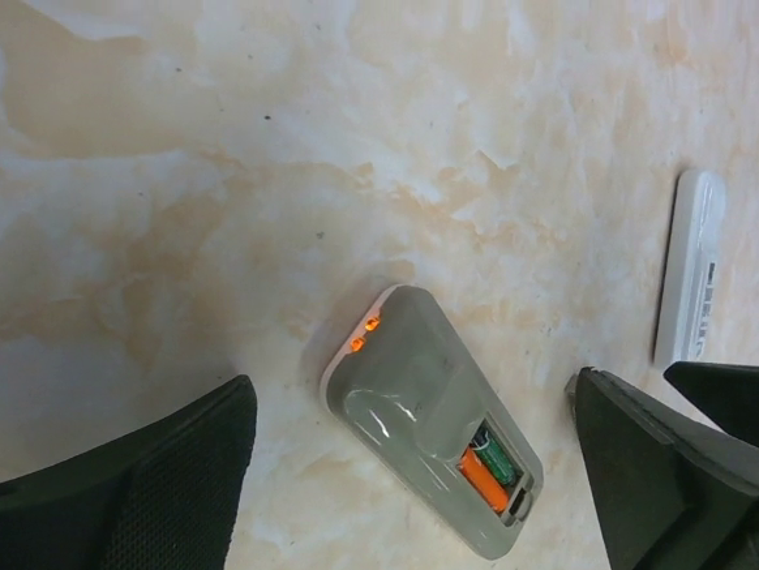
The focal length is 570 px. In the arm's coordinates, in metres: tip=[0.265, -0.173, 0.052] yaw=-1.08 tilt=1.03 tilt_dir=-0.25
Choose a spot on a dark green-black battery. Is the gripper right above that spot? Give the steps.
Dark green-black battery: at (489, 453)
Going straight down, the gripper lands at: (367, 370)
Error right in the image ≈ 0.060 m
Error up in the image ≈ -0.045 m
Image right, in the arm's axes = (cos(yaw), sin(yaw)) = (cos(-1.08), sin(-1.08)) = (0.471, -0.882)
Image up, in the arm's axes = (-sin(yaw), cos(yaw)) = (0.882, 0.471)
Move = error right × image right + error up × image up = 0.060 × (0.471, -0.882) + (-0.045) × (0.882, 0.471) = (-0.011, -0.074) m
New position = tip + move = (0.265, -0.173) + (-0.011, -0.074) = (0.254, -0.247) m
Distance to move = √((-0.011)² + (-0.074)²) = 0.075 m
Lined up (within 0.02 m)? 0.075 ≥ 0.02, so no
